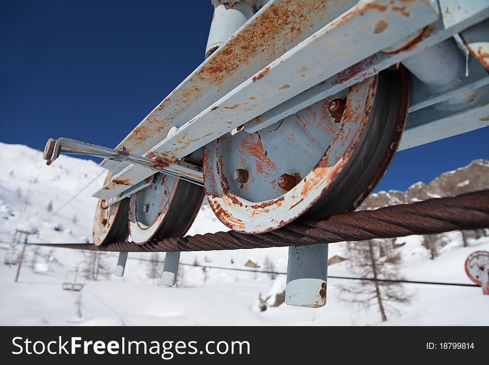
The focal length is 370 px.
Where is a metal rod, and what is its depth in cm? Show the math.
Pixel: (123, 157)
Edges: (46, 144), (201, 174)
Size in the image = sqrt((201 - 46)^2 + (174 - 144)^2) = 158 px
Real size: about 38.5 cm
Depth = focal length * real size / size in the image = 370 * 38.5 / 158 = 90.2 cm
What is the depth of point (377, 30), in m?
0.486
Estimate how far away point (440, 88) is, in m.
0.583
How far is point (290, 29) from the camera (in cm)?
65.9
